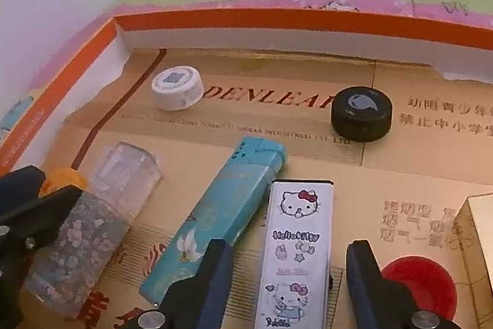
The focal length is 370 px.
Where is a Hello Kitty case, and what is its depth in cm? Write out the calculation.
Location: (295, 276)
Edges: (259, 278), (329, 286)
Span in the image = √((329 − 259)² + (286 − 278)²) = 70 px
Real span ≈ 2.4 cm
Depth = focal length × real span ÷ span in the image = 370 × 2.4 ÷ 70 = 12.7 cm
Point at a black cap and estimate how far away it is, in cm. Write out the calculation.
Location: (361, 115)
Edges: (330, 114), (392, 114)
Span in the image = 392 − 330 = 62 px
Real span ≈ 2.9 cm
Depth = focal length × real span ÷ span in the image = 370 × 2.9 ÷ 62 = 17.3 cm
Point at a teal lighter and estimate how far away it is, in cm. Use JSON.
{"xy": [215, 219], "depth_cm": 13.7}
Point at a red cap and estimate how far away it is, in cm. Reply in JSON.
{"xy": [424, 285], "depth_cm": 11.5}
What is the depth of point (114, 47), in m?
0.237
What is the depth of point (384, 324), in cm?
7.8
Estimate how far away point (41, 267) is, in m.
0.119
